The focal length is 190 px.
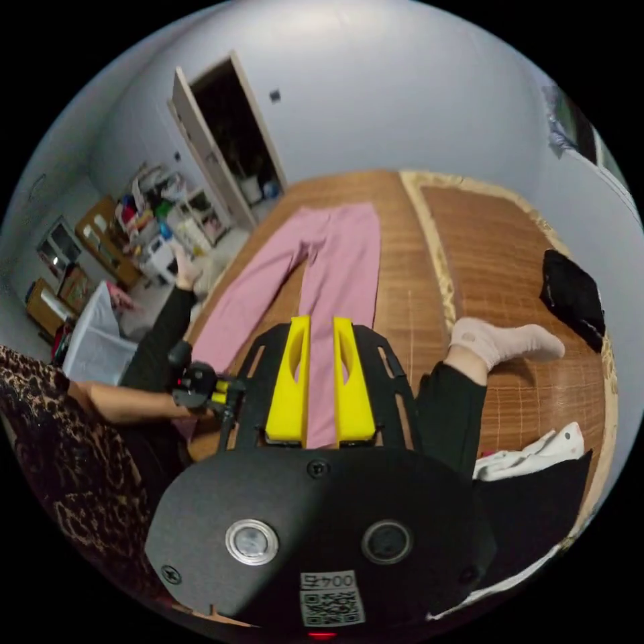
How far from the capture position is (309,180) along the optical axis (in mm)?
1203

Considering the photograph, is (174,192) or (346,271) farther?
(174,192)

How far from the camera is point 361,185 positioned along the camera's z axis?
0.959 meters

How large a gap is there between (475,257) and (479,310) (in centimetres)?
23.6

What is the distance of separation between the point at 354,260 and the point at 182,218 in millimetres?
2900

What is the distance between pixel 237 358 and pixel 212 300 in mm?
344

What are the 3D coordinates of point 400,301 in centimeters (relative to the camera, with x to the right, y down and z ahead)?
(21.9, -6.9, 48.3)

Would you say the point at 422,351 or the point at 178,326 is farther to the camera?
the point at 178,326

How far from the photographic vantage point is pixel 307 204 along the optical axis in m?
0.958

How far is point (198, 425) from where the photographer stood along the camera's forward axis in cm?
44.8

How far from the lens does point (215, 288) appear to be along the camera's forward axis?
0.750m

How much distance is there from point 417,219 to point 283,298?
2.139 feet

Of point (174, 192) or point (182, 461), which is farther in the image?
point (174, 192)

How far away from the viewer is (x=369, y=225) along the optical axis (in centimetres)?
68.7

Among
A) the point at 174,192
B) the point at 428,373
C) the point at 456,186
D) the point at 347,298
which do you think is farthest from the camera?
the point at 174,192

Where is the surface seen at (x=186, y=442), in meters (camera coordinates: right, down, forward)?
(-0.417, 0.360, 0.429)

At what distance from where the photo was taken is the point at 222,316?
630mm

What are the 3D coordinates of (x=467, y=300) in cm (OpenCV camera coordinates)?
(41.8, -7.5, 43.4)

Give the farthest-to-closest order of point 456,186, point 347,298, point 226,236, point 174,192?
point 226,236 > point 174,192 > point 456,186 > point 347,298

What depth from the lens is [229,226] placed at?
2.594 meters

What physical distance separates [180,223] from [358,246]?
288.9 centimetres

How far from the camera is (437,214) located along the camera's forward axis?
2.163 feet

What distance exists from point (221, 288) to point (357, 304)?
23.15 inches
